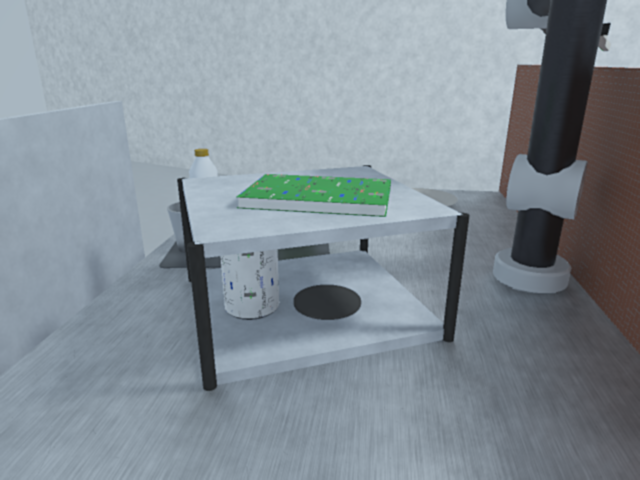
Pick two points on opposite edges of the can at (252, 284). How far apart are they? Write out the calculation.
True size ≈ 7.1 cm
Edges: (223, 287), (278, 283)
Apparent size = √((278 - 223)² + (287 - 283)²) = 55 px
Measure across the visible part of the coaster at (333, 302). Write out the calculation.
True size ≈ 9.3 cm
Edges: (293, 302), (360, 302)
Apparent size = 360 - 293 = 67 px
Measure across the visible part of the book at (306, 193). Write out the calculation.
True size ≈ 17.7 cm
Edges: (244, 190), (388, 198)
Apparent size = √((388 - 244)² + (198 - 190)²) = 144 px
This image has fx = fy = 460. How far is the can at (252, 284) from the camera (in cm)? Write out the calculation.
Depth = focal length · true size / apparent size = 460 · 7.1 / 55 = 59.4 cm
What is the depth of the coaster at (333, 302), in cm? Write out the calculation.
Depth = focal length · true size / apparent size = 460 · 9.3 / 67 = 63.9 cm
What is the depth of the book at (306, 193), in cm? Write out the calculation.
Depth = focal length · true size / apparent size = 460 · 17.7 / 144 = 56.5 cm
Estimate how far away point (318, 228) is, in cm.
48.5
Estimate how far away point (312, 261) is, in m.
0.78
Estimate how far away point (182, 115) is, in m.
4.07
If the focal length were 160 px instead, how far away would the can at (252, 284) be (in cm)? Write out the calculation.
Depth = focal length · true size / apparent size = 160 · 7.1 / 55 = 20.7 cm
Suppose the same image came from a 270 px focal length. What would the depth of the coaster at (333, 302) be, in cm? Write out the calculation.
Depth = focal length · true size / apparent size = 270 · 9.3 / 67 = 37.5 cm
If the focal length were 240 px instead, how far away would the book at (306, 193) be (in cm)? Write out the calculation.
Depth = focal length · true size / apparent size = 240 · 17.7 / 144 = 29.5 cm
